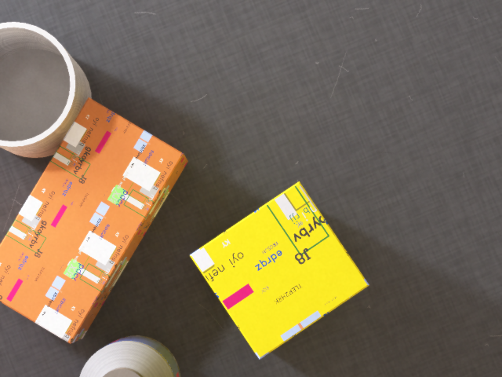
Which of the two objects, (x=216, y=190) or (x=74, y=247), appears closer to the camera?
(x=74, y=247)

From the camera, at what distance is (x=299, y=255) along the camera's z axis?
0.877m

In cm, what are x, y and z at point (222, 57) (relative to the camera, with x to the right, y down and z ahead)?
(-1.8, -8.4, 106.6)

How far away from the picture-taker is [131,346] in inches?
38.13

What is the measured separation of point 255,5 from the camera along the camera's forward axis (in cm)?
106.8

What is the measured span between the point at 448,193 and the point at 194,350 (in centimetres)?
19.0

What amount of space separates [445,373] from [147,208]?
0.735 feet

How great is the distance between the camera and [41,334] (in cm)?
105.8

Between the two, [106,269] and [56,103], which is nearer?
[106,269]

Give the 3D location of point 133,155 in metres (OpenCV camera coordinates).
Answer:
(-0.070, -0.019, 0.988)

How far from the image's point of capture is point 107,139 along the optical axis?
3.244 ft

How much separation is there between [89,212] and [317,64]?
7.29 inches

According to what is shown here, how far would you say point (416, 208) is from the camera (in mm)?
1062

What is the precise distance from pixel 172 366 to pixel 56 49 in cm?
20.6

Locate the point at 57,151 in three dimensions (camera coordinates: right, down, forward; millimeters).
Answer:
(-115, -22, 988)

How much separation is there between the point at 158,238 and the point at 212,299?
52mm

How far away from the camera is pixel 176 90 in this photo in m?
1.065

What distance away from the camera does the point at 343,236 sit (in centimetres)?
106.1

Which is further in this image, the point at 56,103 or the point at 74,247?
the point at 56,103

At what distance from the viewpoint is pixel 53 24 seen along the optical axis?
1.067m

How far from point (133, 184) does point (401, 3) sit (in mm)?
218
